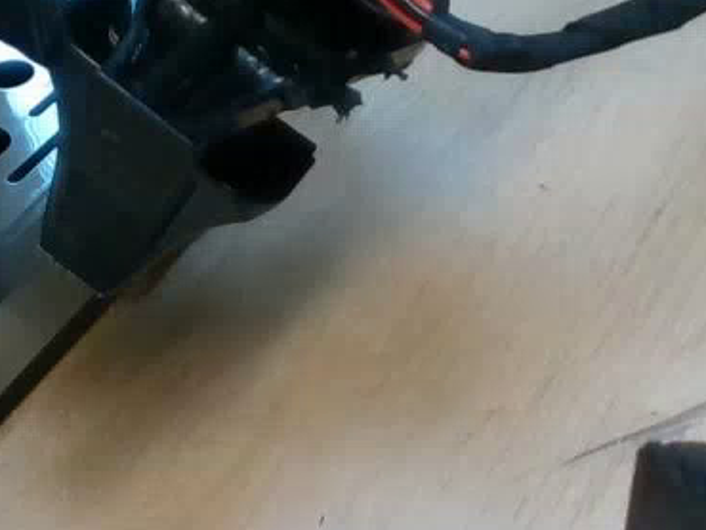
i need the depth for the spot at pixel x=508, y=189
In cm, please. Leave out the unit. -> 47.0
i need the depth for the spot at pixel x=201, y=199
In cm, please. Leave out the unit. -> 26.5
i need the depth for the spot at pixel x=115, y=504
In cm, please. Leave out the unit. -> 35.4
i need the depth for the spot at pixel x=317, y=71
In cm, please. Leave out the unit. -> 25.6
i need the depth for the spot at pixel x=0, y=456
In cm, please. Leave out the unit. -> 36.6
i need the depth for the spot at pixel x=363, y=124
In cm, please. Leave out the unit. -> 50.0
